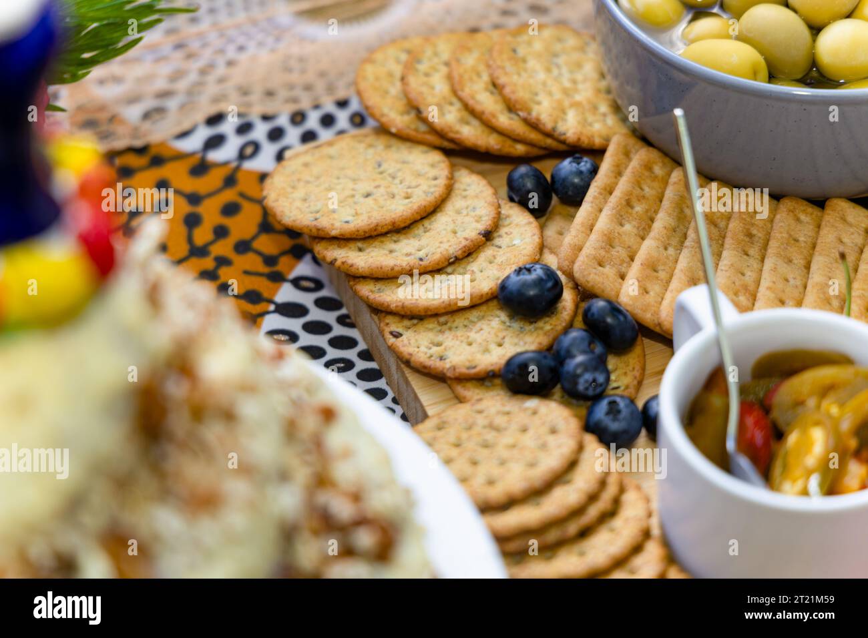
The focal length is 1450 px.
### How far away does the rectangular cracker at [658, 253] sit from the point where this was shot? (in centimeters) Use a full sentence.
The rectangular cracker at [658, 253] lies at roughly 48.3 centimetres from the camera.

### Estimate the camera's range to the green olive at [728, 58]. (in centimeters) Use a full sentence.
Along the camera's viewing axis, the green olive at [728, 58] is 47.9 centimetres out.

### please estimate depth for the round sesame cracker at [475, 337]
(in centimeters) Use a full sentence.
The round sesame cracker at [475, 337] is at a depth of 47.4 centimetres.

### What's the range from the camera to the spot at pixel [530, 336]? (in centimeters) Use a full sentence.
Looking through the camera, the spot at pixel [530, 336] is about 47.1 centimetres away.

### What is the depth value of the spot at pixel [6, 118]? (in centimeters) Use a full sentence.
The picture puts the spot at pixel [6, 118] at a depth of 27.7 centimetres.

